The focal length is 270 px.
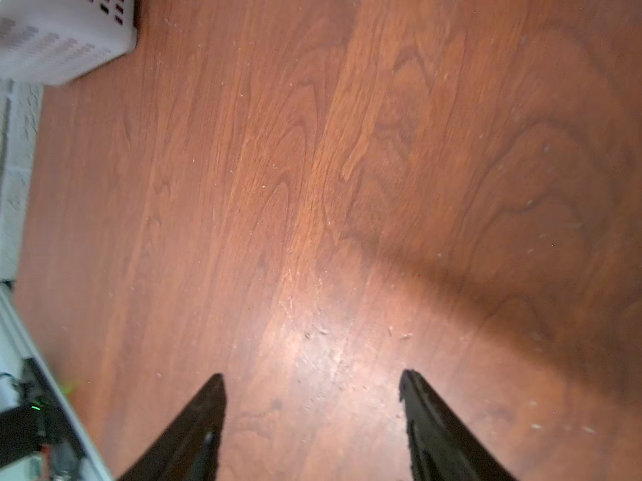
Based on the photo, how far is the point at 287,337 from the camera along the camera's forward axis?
0.616ft

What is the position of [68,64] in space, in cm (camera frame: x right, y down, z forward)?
(-28.0, -18.3, 29.5)

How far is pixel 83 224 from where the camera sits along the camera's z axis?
1.113 ft

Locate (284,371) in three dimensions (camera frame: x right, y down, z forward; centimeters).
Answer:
(-2.5, 8.5, 18.9)

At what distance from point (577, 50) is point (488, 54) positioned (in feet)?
0.110

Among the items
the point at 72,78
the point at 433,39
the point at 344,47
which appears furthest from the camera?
the point at 72,78

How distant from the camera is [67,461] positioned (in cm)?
32.8

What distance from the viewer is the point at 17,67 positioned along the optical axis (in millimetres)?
296

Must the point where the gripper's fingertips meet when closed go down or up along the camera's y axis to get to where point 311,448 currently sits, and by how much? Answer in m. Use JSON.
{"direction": "down", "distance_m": 0.078}

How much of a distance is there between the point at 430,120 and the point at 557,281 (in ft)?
0.302

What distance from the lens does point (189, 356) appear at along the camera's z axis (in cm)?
23.8

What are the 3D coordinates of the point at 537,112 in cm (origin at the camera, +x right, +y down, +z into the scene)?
(9.8, -5.4, 12.2)

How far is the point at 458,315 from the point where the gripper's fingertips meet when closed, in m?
0.082

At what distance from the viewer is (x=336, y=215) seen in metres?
0.170

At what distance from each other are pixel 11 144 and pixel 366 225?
65.9 centimetres

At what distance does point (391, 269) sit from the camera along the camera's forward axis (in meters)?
0.154

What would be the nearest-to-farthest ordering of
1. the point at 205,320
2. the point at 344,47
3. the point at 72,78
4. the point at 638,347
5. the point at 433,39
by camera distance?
the point at 638,347 → the point at 433,39 → the point at 344,47 → the point at 205,320 → the point at 72,78

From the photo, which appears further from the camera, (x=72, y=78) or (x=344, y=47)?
(x=72, y=78)

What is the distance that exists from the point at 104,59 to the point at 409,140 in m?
0.343

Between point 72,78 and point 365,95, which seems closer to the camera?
point 365,95

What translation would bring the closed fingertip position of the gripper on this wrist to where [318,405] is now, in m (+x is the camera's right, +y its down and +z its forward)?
(-0.002, 0.050, 0.080)

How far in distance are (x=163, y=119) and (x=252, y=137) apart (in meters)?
0.119

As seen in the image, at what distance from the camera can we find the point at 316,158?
17.7 centimetres

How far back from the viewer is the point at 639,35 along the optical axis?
10.7 centimetres

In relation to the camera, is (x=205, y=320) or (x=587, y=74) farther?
(x=205, y=320)

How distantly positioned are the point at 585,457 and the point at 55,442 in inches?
20.68

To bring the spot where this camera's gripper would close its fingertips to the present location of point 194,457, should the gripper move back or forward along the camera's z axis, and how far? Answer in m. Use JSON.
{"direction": "back", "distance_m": 0.024}
